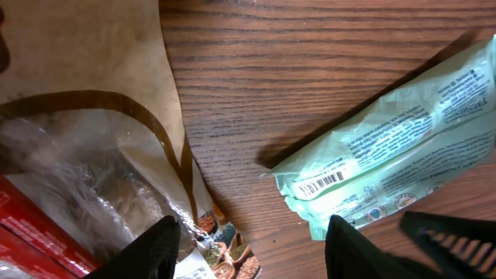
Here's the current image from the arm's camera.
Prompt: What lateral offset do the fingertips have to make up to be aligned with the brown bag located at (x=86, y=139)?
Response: Left: 63 millimetres

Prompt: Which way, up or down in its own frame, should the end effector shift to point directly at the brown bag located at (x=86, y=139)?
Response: Up

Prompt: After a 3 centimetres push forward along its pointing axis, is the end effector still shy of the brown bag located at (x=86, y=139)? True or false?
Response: False

